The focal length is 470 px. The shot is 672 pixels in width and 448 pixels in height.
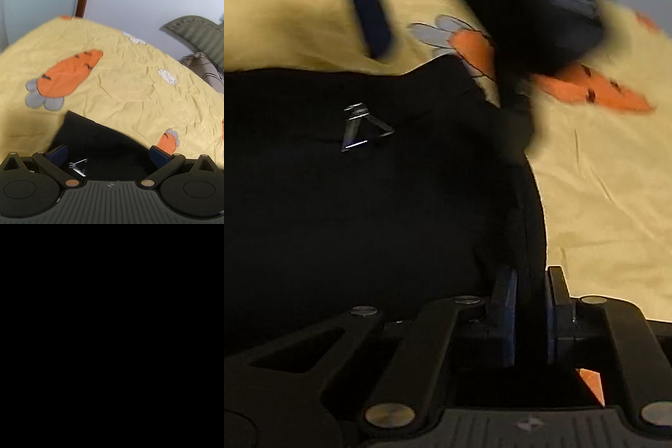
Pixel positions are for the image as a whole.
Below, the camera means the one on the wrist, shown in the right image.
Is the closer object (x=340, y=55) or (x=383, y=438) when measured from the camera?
(x=383, y=438)

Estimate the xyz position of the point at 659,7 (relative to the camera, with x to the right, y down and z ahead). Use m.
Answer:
(0.476, -0.495, 0.920)

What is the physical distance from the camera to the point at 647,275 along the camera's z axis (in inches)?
10.92

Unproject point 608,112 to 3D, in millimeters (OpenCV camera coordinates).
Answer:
(137, -96, 383)

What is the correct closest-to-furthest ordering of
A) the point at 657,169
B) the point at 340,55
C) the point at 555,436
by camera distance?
the point at 555,436 → the point at 340,55 → the point at 657,169

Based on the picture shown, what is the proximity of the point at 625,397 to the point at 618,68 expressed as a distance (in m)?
0.454

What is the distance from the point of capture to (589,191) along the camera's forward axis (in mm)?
309

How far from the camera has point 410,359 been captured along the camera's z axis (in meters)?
0.076

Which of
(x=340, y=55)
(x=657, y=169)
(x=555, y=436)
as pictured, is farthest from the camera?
(x=657, y=169)

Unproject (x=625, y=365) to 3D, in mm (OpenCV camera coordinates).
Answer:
(27, 23, 68)

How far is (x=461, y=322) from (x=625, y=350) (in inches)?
1.40

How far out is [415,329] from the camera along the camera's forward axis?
0.088m

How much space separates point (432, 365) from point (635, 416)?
1.27 inches

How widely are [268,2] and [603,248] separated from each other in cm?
30.8

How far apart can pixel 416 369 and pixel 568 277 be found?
20.0cm

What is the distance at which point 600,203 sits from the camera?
0.307 metres

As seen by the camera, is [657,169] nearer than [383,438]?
No

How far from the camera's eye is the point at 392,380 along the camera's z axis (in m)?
0.070

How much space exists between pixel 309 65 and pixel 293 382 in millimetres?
269

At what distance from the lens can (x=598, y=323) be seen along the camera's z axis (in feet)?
0.312

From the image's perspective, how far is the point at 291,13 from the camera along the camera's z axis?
0.324 m

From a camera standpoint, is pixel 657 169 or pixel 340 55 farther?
pixel 657 169

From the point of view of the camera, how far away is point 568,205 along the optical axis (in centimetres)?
29.5
